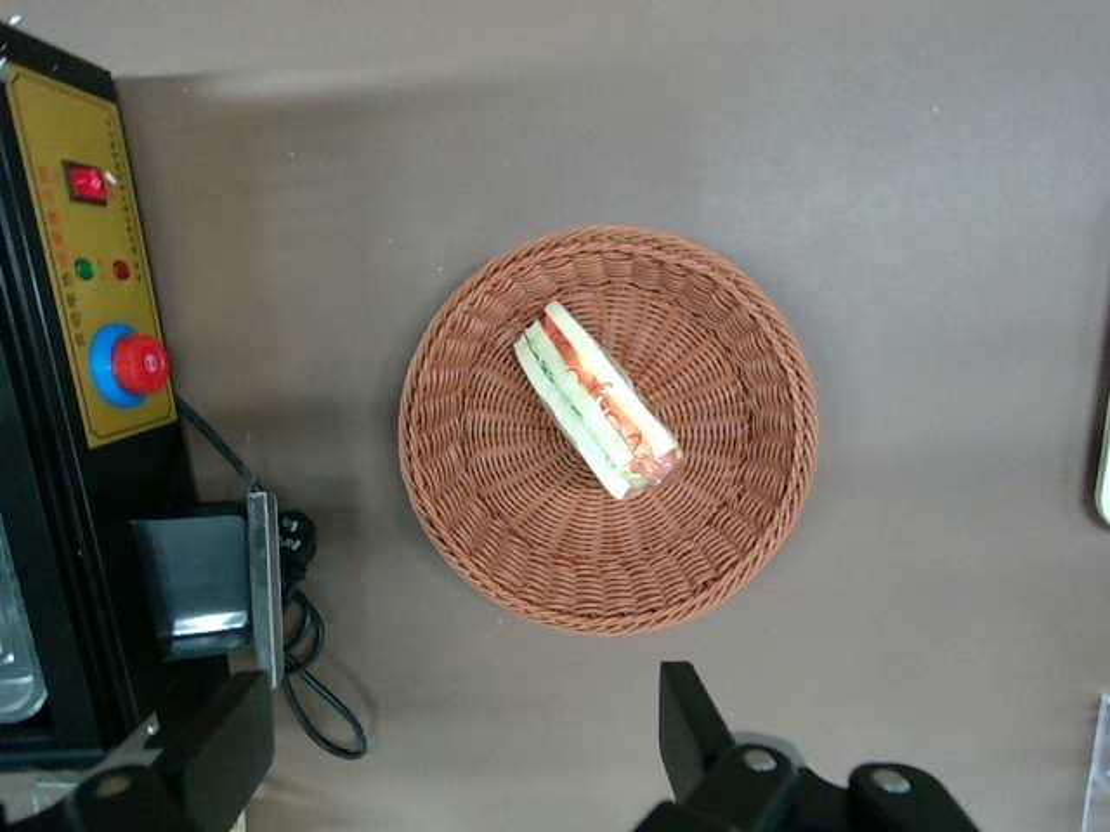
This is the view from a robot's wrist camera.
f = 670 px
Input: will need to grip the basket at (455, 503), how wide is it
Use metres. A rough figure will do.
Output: 0.29 m
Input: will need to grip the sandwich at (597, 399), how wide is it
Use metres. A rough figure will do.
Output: 0.05 m
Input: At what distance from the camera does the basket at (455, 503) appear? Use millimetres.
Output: 499 mm
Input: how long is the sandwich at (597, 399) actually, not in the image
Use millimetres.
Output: 143 mm
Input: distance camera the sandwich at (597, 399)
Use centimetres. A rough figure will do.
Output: 44 cm
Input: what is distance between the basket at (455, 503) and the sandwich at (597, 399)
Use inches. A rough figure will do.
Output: 6 in
